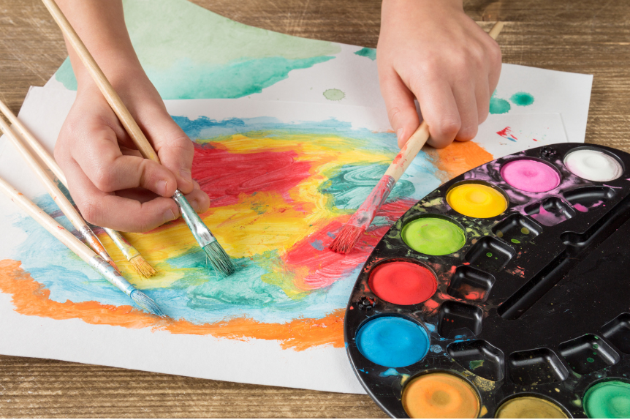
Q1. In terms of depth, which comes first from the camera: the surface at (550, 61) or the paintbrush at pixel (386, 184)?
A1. The paintbrush at pixel (386, 184)

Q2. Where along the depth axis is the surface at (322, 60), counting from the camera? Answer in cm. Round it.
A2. Approx. 55 centimeters

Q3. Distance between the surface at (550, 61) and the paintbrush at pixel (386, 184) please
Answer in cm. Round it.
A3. Approx. 22 centimeters

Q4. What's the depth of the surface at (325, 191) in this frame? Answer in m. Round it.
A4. Approx. 0.43 meters

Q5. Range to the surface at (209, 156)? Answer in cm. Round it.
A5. Approx. 46 centimeters

